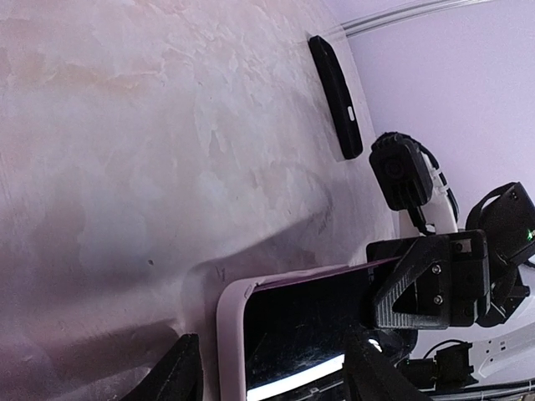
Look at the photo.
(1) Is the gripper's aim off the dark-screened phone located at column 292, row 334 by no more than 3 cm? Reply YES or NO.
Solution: YES
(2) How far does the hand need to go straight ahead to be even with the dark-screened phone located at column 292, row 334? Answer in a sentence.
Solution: The approach-axis offset between the TCP and the dark-screened phone located at column 292, row 334 is 1.5 cm.
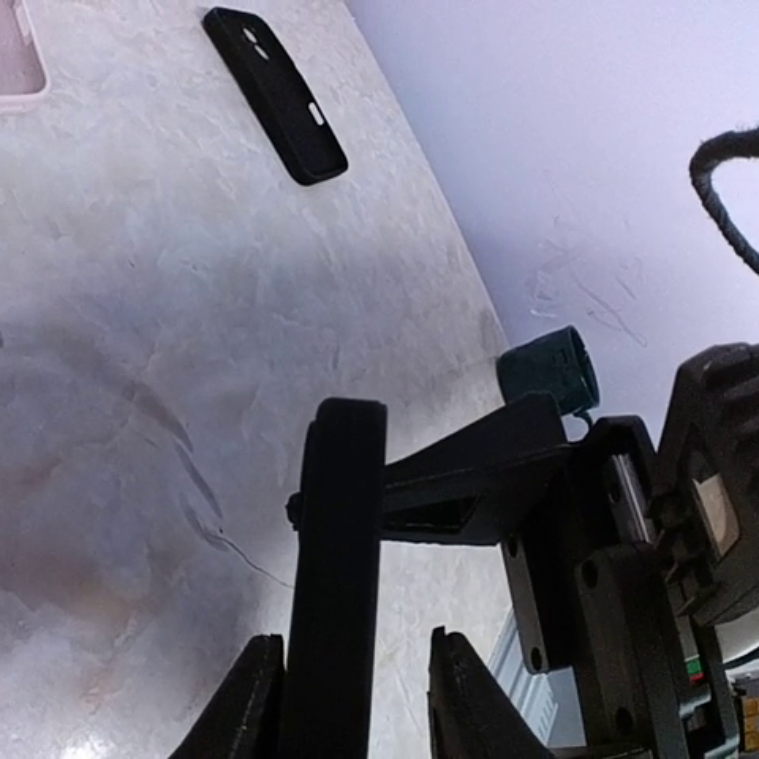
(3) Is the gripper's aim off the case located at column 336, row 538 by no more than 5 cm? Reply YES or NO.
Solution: YES
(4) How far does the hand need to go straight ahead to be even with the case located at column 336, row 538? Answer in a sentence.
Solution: The approach-axis offset between the TCP and the case located at column 336, row 538 is 0.6 cm.
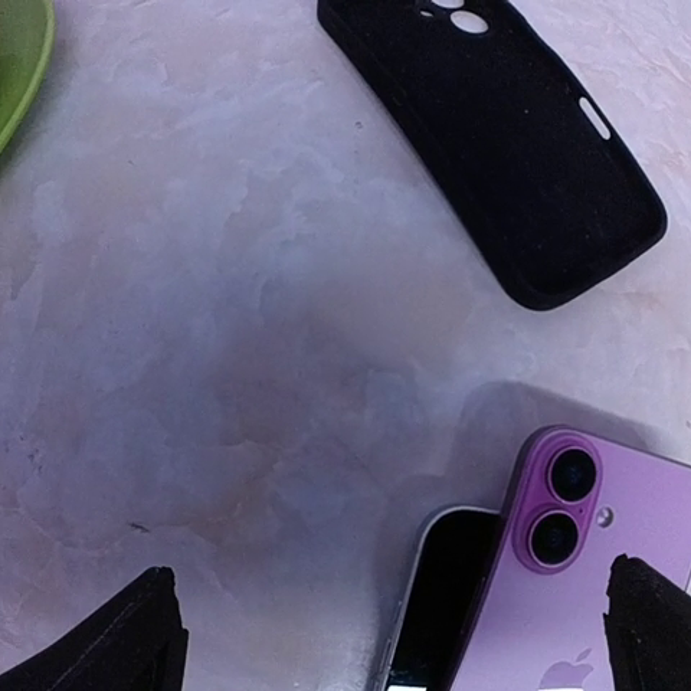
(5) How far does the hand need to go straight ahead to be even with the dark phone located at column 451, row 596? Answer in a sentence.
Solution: The approach-axis offset between the TCP and the dark phone located at column 451, row 596 is 2.0 cm.
